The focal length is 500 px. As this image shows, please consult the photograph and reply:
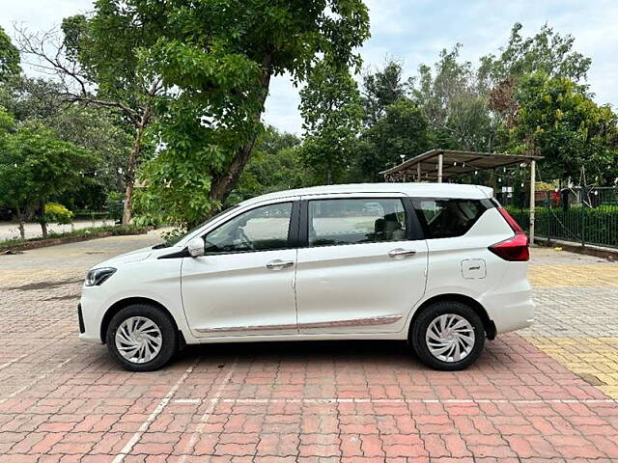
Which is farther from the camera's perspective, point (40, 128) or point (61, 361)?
point (40, 128)

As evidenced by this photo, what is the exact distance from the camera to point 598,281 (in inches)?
370

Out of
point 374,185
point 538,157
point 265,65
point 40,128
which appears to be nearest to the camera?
point 374,185

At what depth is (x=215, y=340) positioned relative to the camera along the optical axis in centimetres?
466

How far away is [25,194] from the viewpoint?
17.7 metres

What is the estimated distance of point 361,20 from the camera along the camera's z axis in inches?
428

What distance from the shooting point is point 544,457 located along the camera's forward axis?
308 cm

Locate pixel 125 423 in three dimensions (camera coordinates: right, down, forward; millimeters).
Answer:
(-1353, 1416, 3641)

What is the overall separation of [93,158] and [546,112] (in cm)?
1755

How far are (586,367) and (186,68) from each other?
6.56 m

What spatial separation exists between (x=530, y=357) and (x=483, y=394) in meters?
1.29

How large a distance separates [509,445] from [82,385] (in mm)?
3561

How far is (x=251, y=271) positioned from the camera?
14.9 feet

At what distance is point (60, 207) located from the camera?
3070cm

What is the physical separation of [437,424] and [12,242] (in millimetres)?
19212

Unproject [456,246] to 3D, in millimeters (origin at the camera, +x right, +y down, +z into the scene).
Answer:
(1351, 137, 4543)

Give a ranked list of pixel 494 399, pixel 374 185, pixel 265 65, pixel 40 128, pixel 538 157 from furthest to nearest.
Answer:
pixel 40 128
pixel 538 157
pixel 265 65
pixel 374 185
pixel 494 399

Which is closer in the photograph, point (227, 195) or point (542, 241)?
point (227, 195)

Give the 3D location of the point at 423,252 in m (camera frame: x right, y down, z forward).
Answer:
(1.04, 0.19, 4.52)

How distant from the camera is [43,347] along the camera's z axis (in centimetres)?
570

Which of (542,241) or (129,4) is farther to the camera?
(542,241)

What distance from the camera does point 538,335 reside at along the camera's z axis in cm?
584

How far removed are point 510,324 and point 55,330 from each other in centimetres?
557
